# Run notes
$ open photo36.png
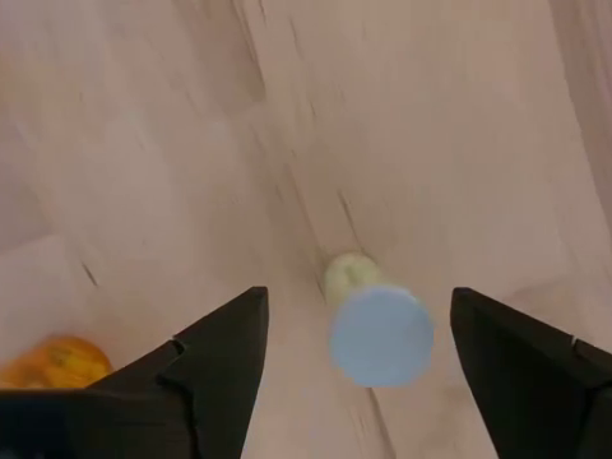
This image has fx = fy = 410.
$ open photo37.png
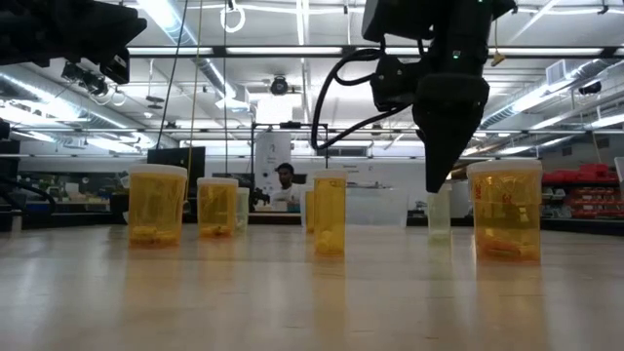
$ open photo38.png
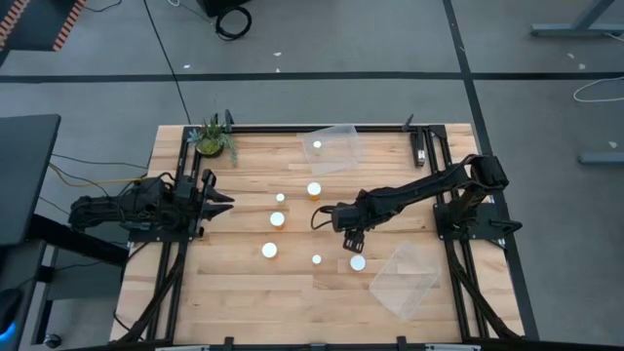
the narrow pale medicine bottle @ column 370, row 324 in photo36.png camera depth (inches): 4.0
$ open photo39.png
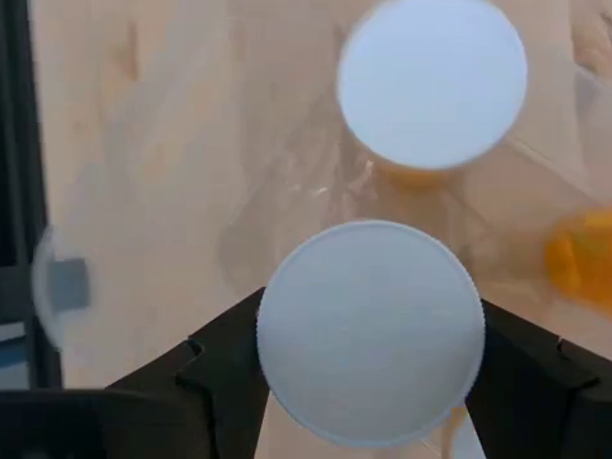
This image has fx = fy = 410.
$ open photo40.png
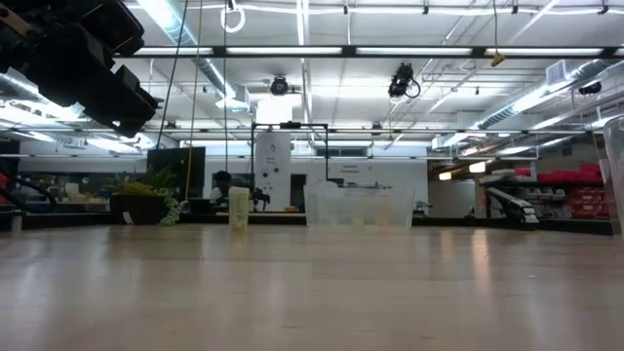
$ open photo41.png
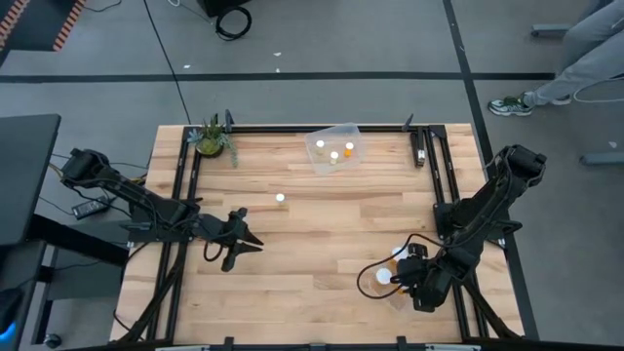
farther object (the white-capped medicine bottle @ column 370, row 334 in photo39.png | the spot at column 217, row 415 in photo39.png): white-capped medicine bottle @ column 370, row 334 in photo39.png
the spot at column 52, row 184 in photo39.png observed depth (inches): 8.1
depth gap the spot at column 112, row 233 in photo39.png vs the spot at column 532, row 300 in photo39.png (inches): 1.7
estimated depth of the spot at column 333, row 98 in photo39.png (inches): 6.9
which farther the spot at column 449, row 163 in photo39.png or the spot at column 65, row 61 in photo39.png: spot at column 65, row 61 in photo39.png
